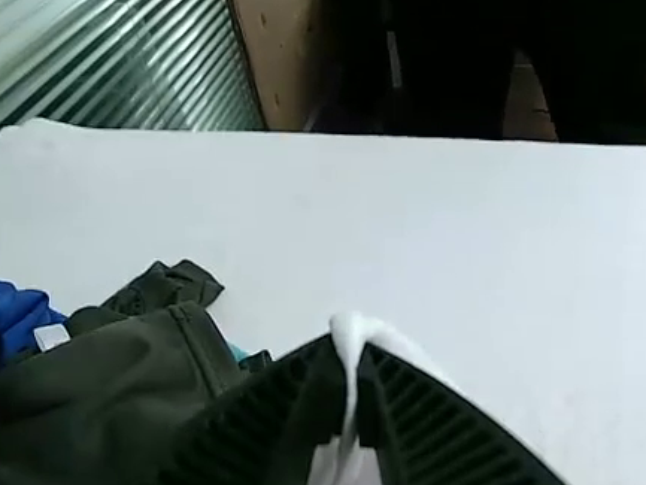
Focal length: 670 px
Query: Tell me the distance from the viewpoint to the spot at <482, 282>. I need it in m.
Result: 0.461 m.
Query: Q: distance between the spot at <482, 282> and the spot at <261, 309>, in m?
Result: 0.154 m.
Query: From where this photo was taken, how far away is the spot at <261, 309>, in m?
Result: 0.470 m.
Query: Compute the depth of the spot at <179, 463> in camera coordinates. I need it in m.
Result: 0.096 m.
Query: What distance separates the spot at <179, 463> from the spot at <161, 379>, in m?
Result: 0.269 m.
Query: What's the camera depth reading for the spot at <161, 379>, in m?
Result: 0.355 m.
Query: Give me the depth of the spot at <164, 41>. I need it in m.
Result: 1.070 m.
